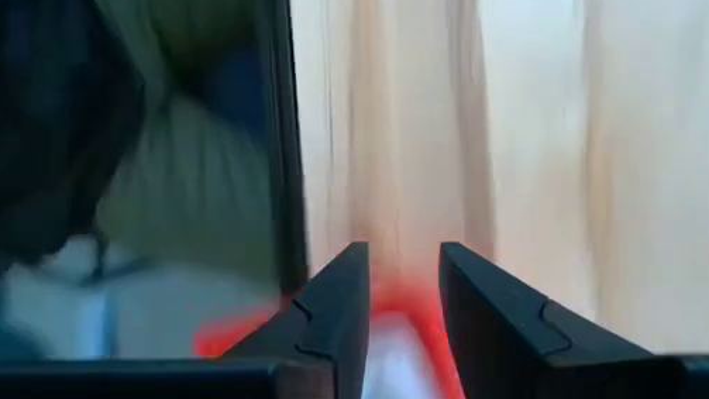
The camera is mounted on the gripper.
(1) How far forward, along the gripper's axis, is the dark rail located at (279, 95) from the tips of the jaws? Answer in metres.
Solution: 0.133 m
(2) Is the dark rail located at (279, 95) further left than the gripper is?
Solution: yes
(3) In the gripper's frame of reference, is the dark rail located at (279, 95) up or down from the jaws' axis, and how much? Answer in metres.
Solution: up by 0.016 m
